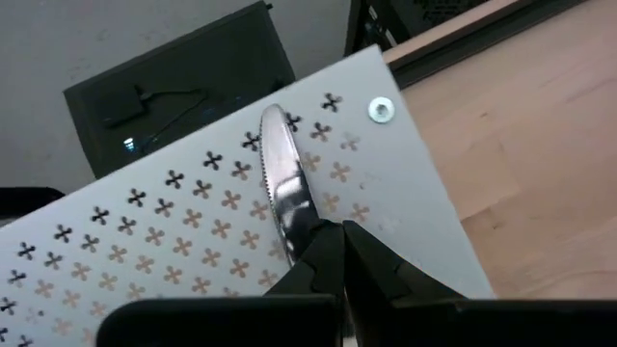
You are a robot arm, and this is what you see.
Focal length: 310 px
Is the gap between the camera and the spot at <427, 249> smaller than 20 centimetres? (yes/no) yes
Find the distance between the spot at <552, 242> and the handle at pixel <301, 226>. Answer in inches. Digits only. 8.9
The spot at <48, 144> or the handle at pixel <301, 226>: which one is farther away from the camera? spot at <48, 144>
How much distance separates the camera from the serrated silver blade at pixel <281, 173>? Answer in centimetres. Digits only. 10.4
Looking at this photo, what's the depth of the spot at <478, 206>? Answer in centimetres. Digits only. 23.4
